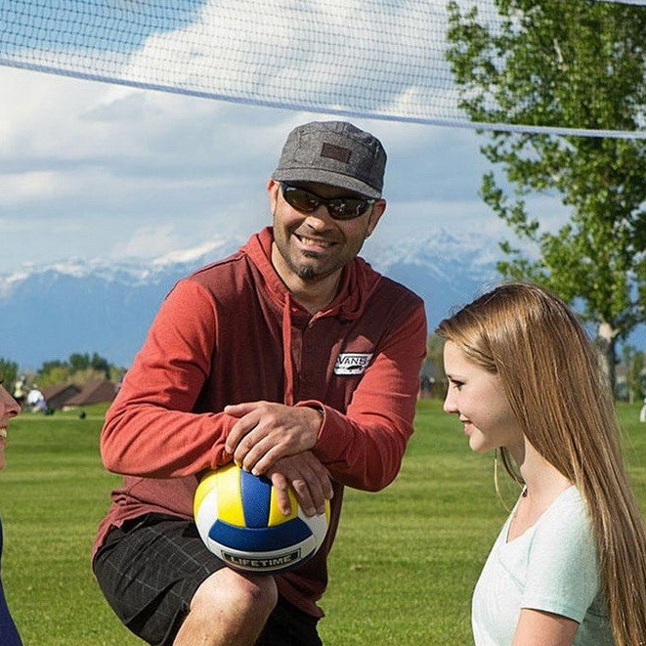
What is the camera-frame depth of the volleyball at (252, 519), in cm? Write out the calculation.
Opposite edges: (194, 495), (320, 548)
True size parallel to the image plane ≈ 37.3 cm
Size in pixels = sqrt((320 - 194)^2 + (548 - 495)^2) = 137 px
Focal length ≈ 1710 px
Depth = focal length * true size / size in pixels = 1710 * 37.3 / 137 = 465.6 cm
